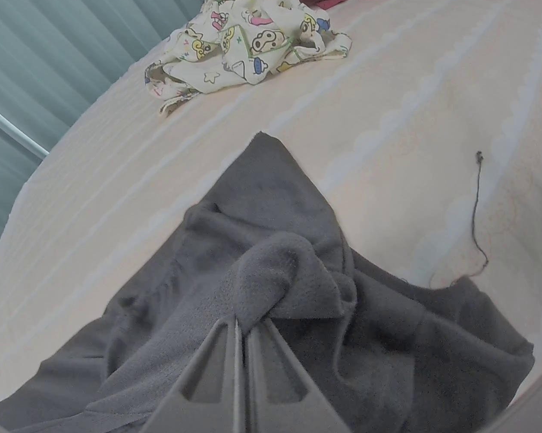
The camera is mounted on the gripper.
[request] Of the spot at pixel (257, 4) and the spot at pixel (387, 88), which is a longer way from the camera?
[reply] spot at pixel (257, 4)
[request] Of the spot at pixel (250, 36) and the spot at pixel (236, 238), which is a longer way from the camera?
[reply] spot at pixel (250, 36)
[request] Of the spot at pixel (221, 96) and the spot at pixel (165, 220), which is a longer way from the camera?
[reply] spot at pixel (221, 96)
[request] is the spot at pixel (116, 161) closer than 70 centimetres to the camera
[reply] yes
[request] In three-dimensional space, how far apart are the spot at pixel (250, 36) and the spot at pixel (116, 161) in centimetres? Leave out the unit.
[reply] 26.9
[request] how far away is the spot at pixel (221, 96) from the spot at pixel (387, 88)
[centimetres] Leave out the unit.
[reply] 19.0
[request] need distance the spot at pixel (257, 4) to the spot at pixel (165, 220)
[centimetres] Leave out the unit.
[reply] 32.5
